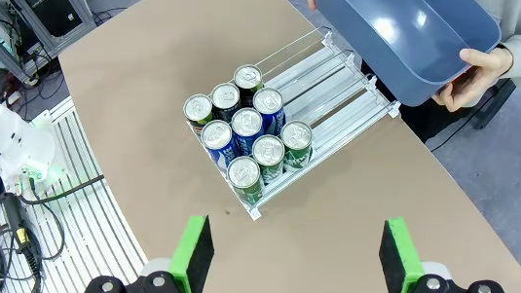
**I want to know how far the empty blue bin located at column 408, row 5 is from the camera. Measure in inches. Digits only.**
22.8

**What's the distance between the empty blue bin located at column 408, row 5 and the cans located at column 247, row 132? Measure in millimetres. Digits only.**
363

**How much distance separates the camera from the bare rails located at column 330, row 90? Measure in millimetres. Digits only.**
752

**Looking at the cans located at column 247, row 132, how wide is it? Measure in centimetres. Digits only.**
4.9

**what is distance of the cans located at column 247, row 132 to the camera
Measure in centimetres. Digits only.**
56.5

